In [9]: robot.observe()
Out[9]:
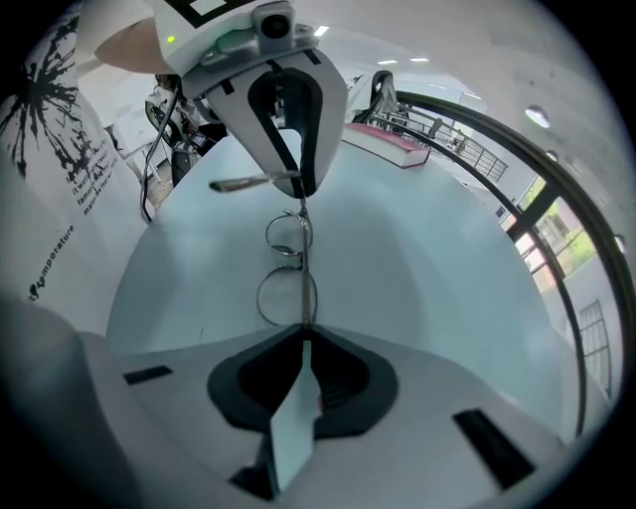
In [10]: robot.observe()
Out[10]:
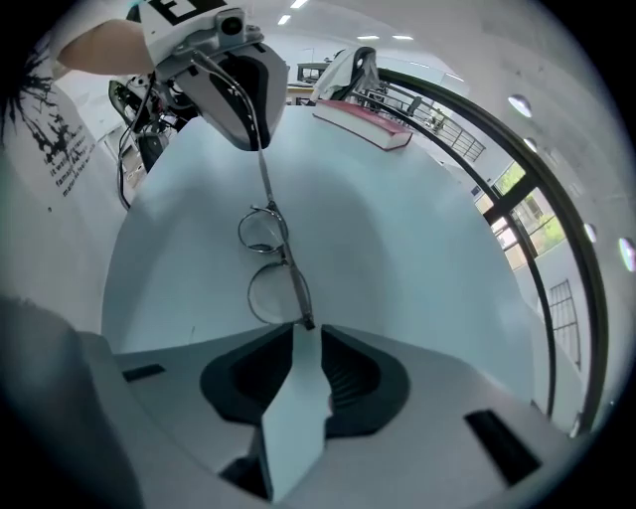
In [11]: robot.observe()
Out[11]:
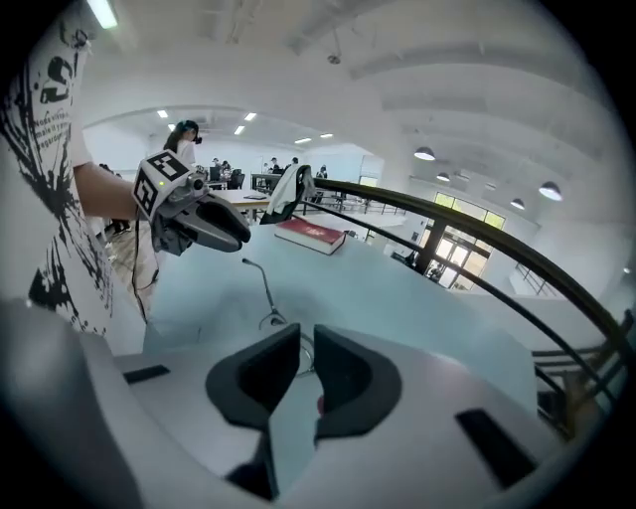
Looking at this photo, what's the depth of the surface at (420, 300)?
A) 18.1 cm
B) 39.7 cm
B)
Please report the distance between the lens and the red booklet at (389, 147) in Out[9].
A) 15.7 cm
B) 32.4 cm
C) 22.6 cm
B)
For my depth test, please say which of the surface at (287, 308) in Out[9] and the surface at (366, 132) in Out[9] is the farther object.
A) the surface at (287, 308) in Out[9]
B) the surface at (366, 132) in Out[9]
B)
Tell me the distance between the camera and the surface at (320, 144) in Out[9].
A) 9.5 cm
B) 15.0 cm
A)
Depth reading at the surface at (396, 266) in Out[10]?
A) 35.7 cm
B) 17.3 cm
B)
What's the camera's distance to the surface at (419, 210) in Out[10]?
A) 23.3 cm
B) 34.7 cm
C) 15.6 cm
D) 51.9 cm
A)
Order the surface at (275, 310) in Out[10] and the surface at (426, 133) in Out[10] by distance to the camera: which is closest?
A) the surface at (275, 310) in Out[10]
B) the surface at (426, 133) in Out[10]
A)
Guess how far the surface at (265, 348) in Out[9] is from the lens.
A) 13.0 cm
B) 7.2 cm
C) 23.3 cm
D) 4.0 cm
B)
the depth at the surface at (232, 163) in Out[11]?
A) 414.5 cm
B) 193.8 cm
A)
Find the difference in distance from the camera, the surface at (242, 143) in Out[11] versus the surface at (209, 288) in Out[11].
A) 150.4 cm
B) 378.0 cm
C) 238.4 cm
B)
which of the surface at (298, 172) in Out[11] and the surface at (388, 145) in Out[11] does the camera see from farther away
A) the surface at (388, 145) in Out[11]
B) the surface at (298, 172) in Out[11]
A)
